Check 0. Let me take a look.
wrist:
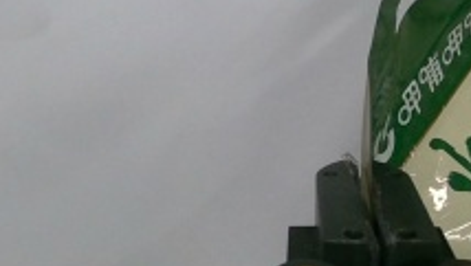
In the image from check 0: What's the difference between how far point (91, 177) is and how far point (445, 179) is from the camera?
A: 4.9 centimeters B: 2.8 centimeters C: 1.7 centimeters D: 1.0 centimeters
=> B
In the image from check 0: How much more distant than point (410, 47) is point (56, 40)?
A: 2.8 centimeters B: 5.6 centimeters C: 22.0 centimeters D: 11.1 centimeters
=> B
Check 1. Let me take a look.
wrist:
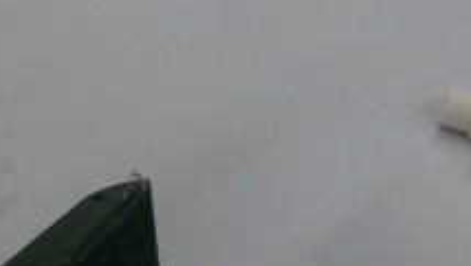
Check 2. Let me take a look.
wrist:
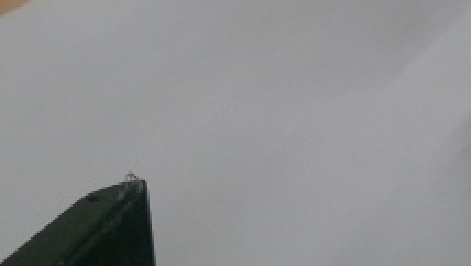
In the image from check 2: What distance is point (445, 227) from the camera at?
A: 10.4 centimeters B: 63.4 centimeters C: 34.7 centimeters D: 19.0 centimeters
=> D
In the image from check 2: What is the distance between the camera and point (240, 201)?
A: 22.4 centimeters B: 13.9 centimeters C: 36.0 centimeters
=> A
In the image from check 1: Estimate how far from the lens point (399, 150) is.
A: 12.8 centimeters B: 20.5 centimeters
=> B
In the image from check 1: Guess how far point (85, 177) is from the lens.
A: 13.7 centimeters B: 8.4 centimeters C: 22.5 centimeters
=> C
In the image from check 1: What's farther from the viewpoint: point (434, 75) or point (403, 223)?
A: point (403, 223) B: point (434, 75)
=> B
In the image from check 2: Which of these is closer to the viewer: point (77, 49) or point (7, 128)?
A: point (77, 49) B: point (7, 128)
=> B
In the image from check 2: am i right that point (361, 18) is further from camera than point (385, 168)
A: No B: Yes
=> B
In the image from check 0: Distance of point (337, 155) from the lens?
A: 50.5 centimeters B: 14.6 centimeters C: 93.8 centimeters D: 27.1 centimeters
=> B
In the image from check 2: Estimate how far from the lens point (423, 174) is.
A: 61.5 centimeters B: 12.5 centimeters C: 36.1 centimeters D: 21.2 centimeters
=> D
